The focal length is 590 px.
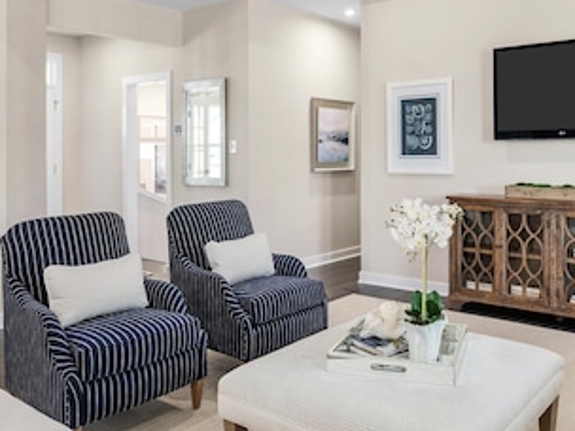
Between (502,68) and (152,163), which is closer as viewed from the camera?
(502,68)

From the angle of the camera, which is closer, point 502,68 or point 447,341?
point 447,341

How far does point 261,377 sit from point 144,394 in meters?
0.77

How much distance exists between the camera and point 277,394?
6.56 ft

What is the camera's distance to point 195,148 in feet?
19.7

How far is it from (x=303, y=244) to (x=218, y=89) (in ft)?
5.79

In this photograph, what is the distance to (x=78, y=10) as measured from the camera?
5.28 m

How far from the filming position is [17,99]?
4.55 m

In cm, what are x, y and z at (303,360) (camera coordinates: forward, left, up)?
(223, -7, -54)

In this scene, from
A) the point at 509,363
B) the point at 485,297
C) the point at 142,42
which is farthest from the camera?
the point at 142,42

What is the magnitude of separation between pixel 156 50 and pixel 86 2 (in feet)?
3.84

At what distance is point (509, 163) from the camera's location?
14.6 feet

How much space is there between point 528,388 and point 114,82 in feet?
20.1

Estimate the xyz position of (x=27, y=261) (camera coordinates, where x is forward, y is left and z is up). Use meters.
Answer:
(2.85, 1.17, -0.21)

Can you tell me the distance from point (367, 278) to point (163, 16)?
10.7ft

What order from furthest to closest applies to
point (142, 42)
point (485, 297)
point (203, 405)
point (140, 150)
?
1. point (140, 150)
2. point (142, 42)
3. point (485, 297)
4. point (203, 405)

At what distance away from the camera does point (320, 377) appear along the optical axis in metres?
2.06

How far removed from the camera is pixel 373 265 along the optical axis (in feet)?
17.7

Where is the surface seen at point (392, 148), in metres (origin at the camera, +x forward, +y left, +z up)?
(5.18, -0.95, 0.60)

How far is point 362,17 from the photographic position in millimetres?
5345

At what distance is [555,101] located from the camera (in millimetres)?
4107

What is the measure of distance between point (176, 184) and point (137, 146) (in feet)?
3.11

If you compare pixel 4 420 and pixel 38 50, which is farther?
pixel 38 50
